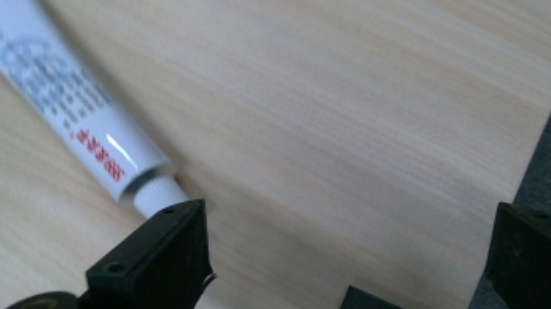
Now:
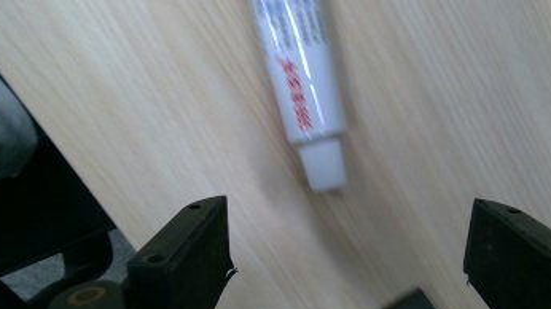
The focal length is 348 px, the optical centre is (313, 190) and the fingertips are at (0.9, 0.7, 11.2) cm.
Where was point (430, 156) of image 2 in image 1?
[277, 155]
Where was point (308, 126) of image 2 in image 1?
[120, 174]
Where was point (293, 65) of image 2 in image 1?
[86, 132]
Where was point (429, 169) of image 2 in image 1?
[283, 166]
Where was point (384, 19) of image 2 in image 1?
[171, 73]
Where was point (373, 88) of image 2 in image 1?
[190, 127]
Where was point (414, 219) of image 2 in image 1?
[299, 218]
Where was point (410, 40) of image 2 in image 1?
[202, 77]
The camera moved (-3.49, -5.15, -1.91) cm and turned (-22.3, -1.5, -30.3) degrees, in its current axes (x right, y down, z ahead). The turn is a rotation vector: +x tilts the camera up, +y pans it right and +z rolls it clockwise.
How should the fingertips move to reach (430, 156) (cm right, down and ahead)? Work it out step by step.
In image 1: (277, 155)
Lens distortion: small
Corrected for the turn = (277, 155) rotated by (22.3, 1.5, 30.3) degrees = (346, -2)
Shift in y = -2 − 156 = -158 px
Pixels from centre = -2 − 190 = -192 px
Depth = (focal length × move down − pixels from centre × move ahead) / shift = (348 × (-5.15) − (-192) × (-1.91)) / (-158) = (-1792.2 − 366.72) / (-158) = -2158.92 / (-158) = 13.7 cm
Right of the camera = (x − centre x) × depth / focal length = (430 − 313) × 13.7 / 348 = 4.6 cm
Down from the camera = (y − centre y) × depth / focal length = (156 − 190) × 13.7 / 348 = -1.3 cm
Offset = (right, down, depth) − fingertips = (4.6, -1.3, 13.7) − (0.9, 0.7, 11.2) = (3.7, -2.0, 2.5) cm
Between the fingers? no
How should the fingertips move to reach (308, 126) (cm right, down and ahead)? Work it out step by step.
In image 1: (120, 174)
Lens distortion: small
Corrected for the turn = (120, 174) rotated by (22.3, 1.5, 30.3) degrees = (179, -77)
Shift in y = -77 − 126 = -203 px
Pixels from centre = -77 − 190 = -267 px
Depth = (focal length × move down − pixels from centre × move ahead) / shift = (348 × (-5.15) − (-267) × (-1.91)) / (-203) = (-1792.2 − 509.97) / (-203) = -2302.17 / (-203) = 11.3 cm
Right of the camera = (x − centre x) × depth / focal length = (308 − 313) × 11.3 / 348 = -0.2 cm
Down from the camera = (y − centre y) × depth / focal length = (126 − 190) × 11.3 / 348 = -2.1 cm
Offset = (right, down, depth) − fingertips = (-0.2, -2.1, 11.3) − (0.9, 0.7, 11.2) = (-1.1, -2.8, 0.1) cm
Between the fingers? no
